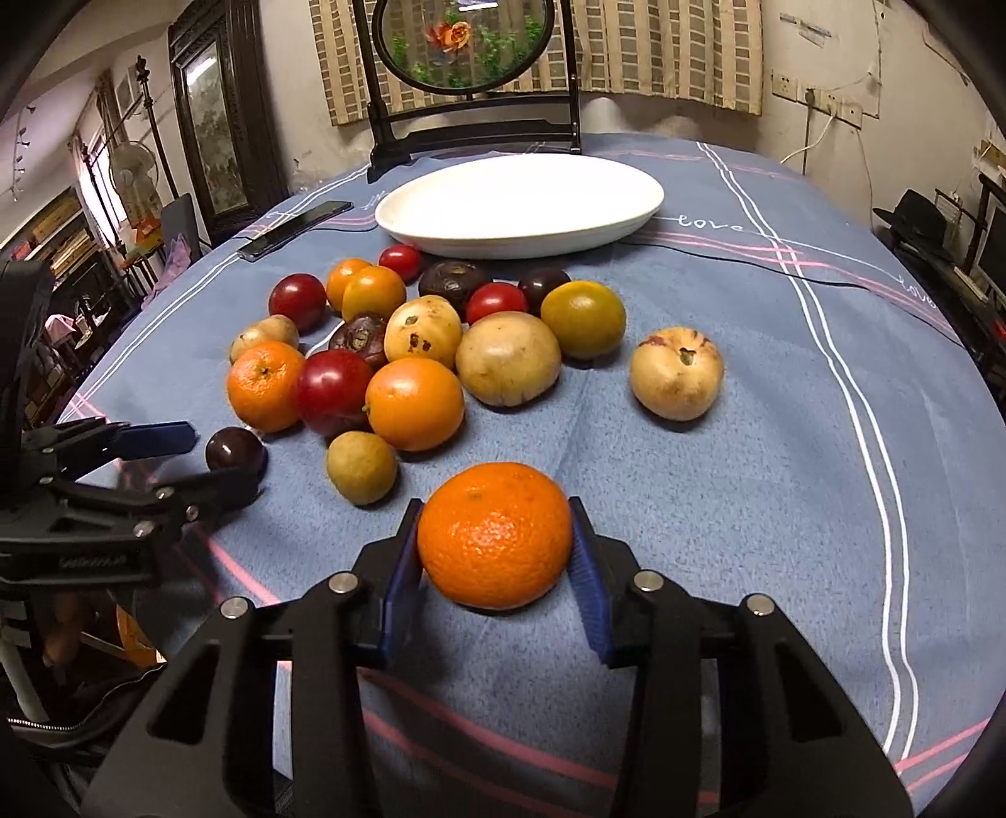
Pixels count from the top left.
- the small orange at (494, 540) or the tan fruit at (424, 328) nearer to camera
Tell me briefly.
- I'd say the small orange.
- What is the depth value of the pale round fruit at (676, 370)? Tell me briefly.
- Roughly 0.138 metres from the viewpoint.
- How far should the jaws open to grab the small orange at (494, 540)? Tell me briefly.
- Best guess: 0.041 metres.
